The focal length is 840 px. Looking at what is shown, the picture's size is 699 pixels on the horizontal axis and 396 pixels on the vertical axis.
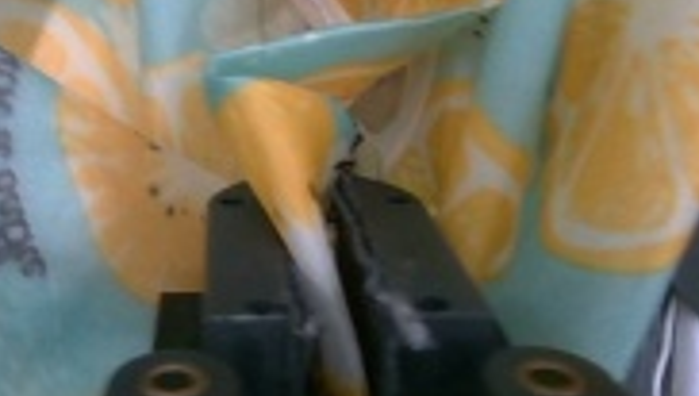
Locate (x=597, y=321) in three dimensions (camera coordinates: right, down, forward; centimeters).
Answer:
(2.7, 1.3, 9.5)

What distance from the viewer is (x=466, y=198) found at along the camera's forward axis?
108 millimetres

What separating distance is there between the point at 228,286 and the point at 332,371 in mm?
17

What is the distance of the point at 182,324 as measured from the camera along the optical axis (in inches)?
3.39

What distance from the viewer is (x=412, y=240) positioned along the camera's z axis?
0.091 metres

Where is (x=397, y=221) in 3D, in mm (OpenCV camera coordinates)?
(5, 3, 95)

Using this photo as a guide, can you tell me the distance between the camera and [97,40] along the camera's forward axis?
128 millimetres

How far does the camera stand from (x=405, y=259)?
0.088m

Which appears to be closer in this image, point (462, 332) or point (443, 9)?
point (462, 332)

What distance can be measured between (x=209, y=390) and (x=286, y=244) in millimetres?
27

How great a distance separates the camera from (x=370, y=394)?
0.278ft

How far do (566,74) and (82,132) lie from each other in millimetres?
67

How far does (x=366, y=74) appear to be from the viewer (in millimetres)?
114

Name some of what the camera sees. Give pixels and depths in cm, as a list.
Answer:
- bag (274, 113): 9.7 cm

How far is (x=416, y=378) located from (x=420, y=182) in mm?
48

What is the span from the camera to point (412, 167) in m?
0.122
